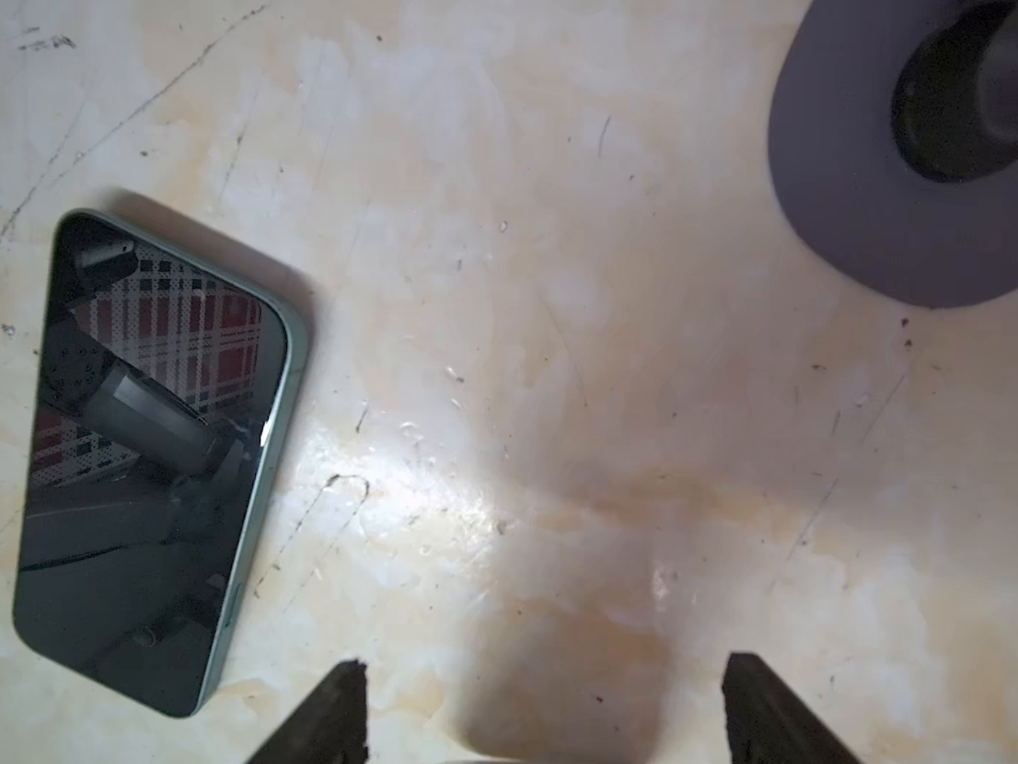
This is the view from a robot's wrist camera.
Could you tell me the width of the phone at (172, 349)?
3 inches
From where this photo was taken, how far away is the phone at (172, 349)?
5 inches
